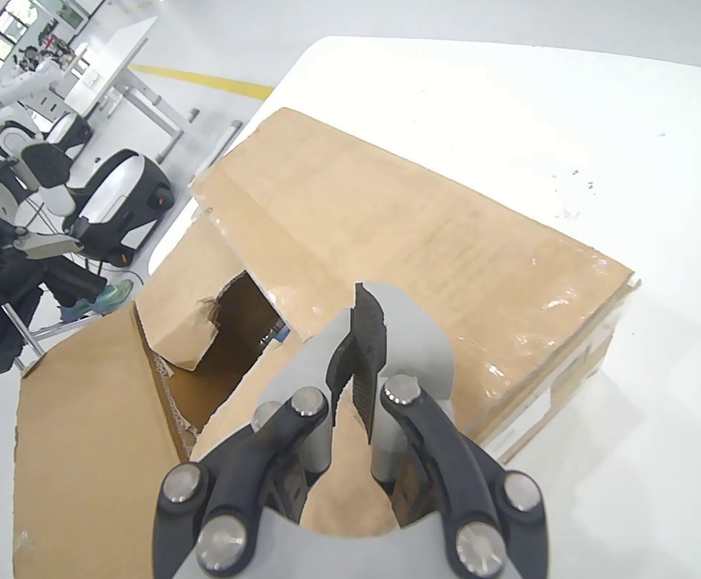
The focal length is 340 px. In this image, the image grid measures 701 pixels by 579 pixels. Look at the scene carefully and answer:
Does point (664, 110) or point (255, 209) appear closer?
point (255, 209)

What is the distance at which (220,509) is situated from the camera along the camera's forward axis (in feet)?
0.196

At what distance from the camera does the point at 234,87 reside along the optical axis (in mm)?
2345

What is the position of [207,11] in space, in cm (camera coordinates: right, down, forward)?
(-146.1, -282.5, 350.6)

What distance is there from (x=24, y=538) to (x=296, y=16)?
9.493 ft

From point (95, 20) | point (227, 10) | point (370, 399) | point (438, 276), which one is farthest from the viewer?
point (95, 20)

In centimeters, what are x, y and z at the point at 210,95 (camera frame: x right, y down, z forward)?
(-101.5, -139.0, 251.5)

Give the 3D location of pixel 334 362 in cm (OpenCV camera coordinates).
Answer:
(-0.5, 2.2, 10.1)

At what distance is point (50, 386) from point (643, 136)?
0.559 metres

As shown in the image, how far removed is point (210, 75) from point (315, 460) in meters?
3.261

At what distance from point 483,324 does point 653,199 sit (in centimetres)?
25.5

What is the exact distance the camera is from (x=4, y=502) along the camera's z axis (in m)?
1.832

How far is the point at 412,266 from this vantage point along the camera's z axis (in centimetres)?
16.3

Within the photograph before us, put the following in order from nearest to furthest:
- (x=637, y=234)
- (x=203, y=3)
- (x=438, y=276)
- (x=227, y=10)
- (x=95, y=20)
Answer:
1. (x=438, y=276)
2. (x=637, y=234)
3. (x=227, y=10)
4. (x=203, y=3)
5. (x=95, y=20)

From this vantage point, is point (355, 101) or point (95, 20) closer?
point (355, 101)

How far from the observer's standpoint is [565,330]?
0.401ft

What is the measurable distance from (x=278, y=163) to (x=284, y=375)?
8.36 inches

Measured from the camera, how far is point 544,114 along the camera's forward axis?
356 mm

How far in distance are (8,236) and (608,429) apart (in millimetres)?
539

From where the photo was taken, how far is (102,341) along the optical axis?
0.293m

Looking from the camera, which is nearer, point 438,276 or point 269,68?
point 438,276

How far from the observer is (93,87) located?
5.647 feet

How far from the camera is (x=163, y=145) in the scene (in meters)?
2.552
